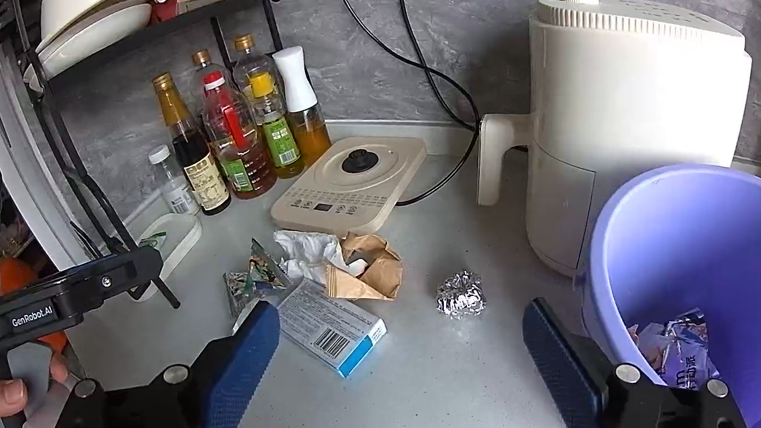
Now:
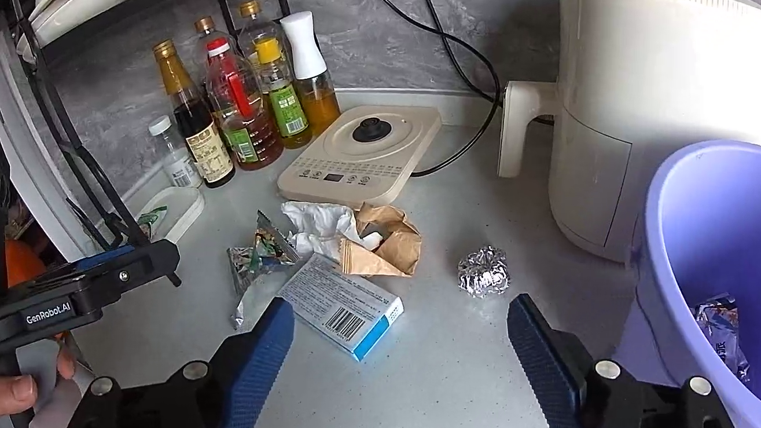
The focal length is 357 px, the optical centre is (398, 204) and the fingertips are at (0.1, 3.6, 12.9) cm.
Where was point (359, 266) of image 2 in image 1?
[344, 290]
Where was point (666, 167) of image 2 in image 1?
[620, 194]
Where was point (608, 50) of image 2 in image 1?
[570, 86]
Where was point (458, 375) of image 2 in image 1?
[436, 390]
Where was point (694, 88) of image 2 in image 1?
[654, 117]
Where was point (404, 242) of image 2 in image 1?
[387, 268]
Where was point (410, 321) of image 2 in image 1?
[392, 341]
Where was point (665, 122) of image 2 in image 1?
[627, 150]
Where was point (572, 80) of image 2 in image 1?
[539, 113]
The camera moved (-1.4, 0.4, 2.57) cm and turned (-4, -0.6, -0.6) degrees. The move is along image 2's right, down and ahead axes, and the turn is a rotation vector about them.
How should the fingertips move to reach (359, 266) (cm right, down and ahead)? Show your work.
In image 1: (344, 290)
Lens distortion: too large to triangulate
Depth ≈ 29.4 cm
Right of the camera = (x − centre x) × depth / focal length = (359 − 398) × 29.4 / 357 = -3.2 cm
Down from the camera = (y − centre y) × depth / focal length = (266 − 204) × 29.4 / 357 = 5.1 cm
Offset = (right, down, depth) − fingertips = (-3.2, 5.1, 29.4) − (0.1, 3.6, 12.9) = (-3.3, 1.5, 16.5) cm
Between the fingers? no
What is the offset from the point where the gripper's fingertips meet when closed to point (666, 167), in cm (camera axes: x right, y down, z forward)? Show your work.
In image 1: (620, 194)
Lens distortion: too large to triangulate
Depth ≈ 15.2 cm
Right of the camera ≈ 14.6 cm
Down from the camera ≈ -2.0 cm
Offset = (right, down, depth) − fingertips = (14.6, -2.0, 15.2) − (0.1, 3.6, 12.9) = (14.5, -5.6, 2.3) cm
Between the fingers? no
